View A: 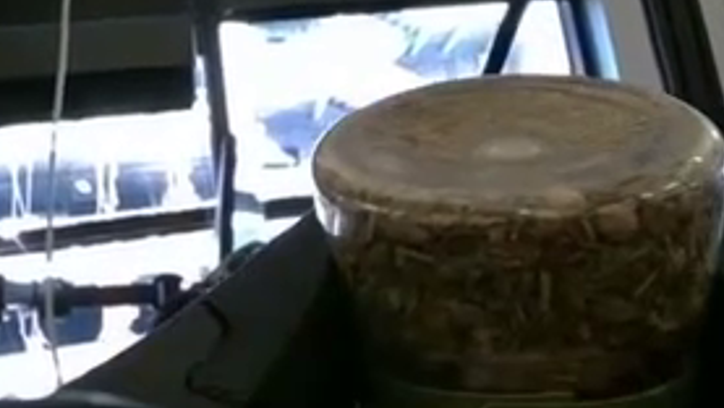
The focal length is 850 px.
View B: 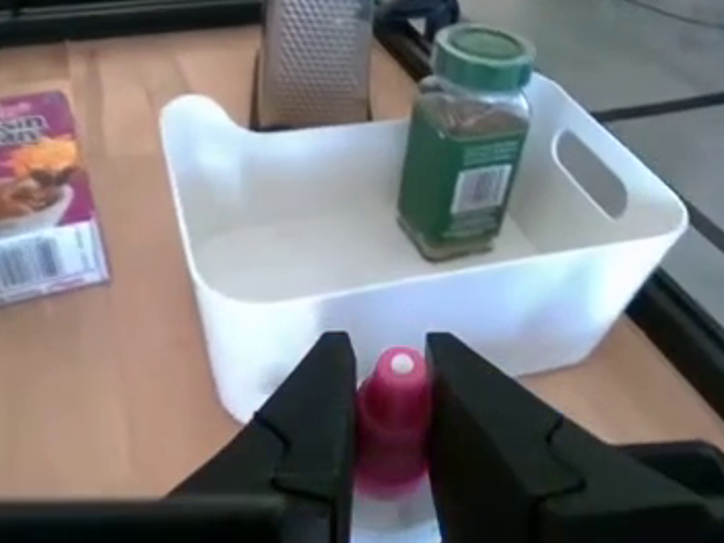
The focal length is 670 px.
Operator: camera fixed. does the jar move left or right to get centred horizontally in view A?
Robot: left
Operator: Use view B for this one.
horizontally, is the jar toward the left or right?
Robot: right
